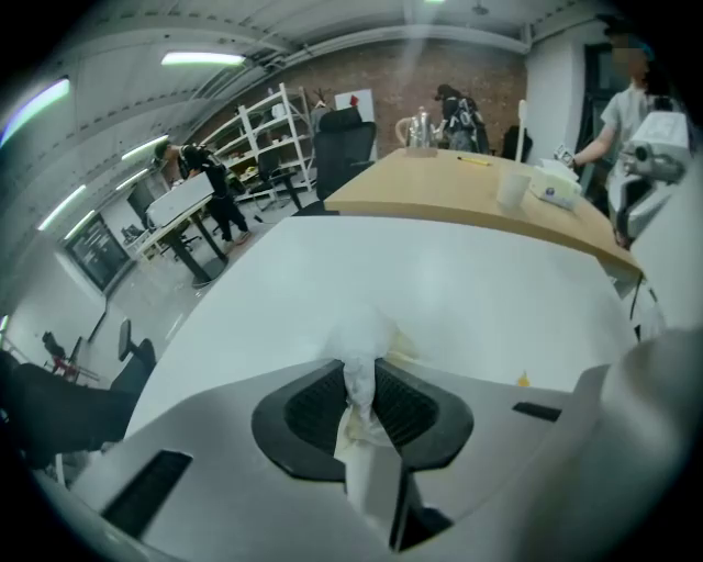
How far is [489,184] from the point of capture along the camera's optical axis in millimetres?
346

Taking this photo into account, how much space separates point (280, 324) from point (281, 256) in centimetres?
10.9

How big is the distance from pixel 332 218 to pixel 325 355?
217mm

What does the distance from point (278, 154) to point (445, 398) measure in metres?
3.77

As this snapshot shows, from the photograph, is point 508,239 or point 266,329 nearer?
point 266,329

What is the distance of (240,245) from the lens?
1.94m

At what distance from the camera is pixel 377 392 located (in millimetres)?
97

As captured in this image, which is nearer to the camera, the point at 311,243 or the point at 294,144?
the point at 311,243

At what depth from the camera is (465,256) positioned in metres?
0.17

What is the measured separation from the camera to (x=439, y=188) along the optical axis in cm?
33.7

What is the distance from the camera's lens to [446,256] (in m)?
0.17

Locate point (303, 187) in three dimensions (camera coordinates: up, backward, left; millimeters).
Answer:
(1935, -3124, 1099)

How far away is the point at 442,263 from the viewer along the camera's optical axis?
0.17m

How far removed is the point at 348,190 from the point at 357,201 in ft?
0.27

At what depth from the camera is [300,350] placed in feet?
0.40

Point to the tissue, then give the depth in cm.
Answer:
(359, 338), 11.8 cm

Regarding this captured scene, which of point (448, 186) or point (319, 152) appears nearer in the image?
point (448, 186)

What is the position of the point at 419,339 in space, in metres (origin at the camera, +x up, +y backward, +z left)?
(-0.045, -0.114, -0.046)

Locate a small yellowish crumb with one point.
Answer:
(523, 380)
